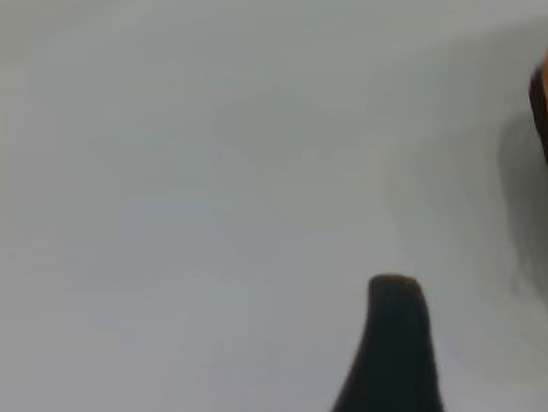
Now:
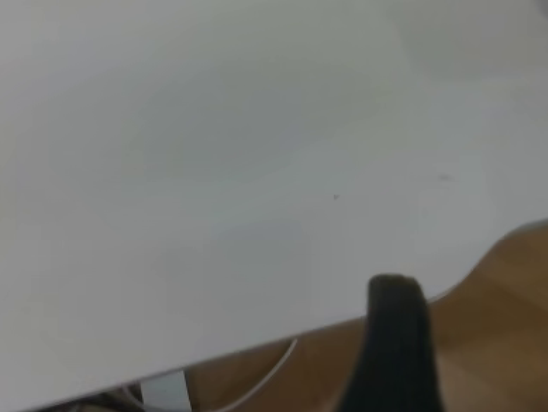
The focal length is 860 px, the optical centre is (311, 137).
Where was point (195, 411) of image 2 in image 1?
out of view
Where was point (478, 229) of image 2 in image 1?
out of view
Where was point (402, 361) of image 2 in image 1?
on the gripper
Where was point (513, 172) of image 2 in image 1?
out of view
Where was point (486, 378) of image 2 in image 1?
out of view
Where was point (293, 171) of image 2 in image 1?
out of view
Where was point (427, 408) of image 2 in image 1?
on the gripper
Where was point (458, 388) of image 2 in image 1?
out of view
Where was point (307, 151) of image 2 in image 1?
out of view
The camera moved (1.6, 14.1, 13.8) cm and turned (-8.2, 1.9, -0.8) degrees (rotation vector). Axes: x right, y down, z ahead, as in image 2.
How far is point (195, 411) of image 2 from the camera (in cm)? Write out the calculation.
Match in image 1: out of view, so can't triangulate
Depth by eye ≈ 122.8 cm
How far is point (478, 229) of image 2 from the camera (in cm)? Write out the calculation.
Match in image 1: out of view, so can't triangulate
Depth by eye ≈ 45.9 cm
